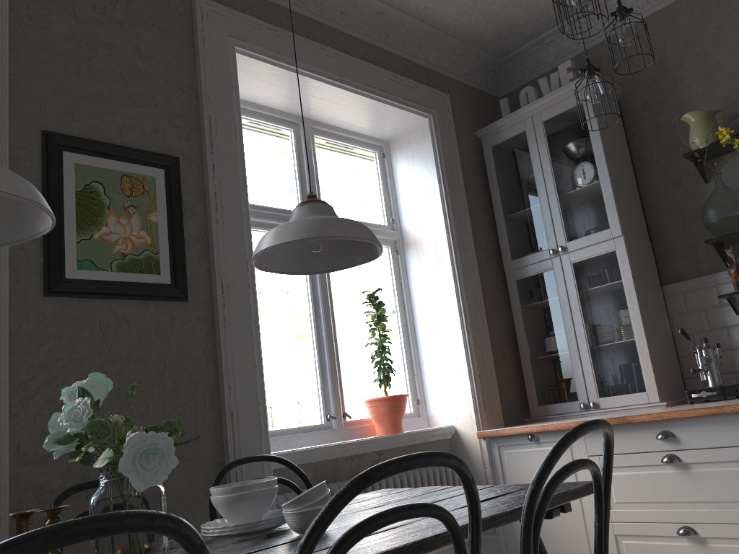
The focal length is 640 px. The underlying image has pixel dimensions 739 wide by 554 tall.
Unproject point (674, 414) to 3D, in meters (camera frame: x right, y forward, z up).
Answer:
(1.19, 2.74, -0.59)

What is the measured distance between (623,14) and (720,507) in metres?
2.02

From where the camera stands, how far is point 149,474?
1107 millimetres

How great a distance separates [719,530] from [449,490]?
133cm

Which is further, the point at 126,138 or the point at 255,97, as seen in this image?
the point at 255,97

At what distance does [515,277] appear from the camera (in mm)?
3967

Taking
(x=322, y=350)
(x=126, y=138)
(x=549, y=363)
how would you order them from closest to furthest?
1. (x=126, y=138)
2. (x=322, y=350)
3. (x=549, y=363)

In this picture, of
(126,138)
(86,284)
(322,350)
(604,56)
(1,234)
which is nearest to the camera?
(1,234)

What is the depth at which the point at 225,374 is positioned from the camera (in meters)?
2.54

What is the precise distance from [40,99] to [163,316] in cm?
91

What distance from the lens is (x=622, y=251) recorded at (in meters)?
3.48

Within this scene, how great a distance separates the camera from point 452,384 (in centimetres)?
371

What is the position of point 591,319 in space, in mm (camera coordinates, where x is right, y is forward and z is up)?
(1094, 3598, -238)

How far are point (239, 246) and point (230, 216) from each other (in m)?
0.14

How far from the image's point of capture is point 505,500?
1690 millimetres

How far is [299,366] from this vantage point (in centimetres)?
766

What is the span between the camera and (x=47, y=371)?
2129mm

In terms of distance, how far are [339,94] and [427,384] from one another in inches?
69.1

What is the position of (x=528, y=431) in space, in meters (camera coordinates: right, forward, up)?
(0.67, 3.25, -0.79)

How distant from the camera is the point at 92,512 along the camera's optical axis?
1144mm

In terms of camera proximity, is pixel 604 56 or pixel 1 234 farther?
pixel 604 56

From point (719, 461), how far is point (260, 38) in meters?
2.82

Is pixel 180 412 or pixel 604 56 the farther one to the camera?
pixel 604 56
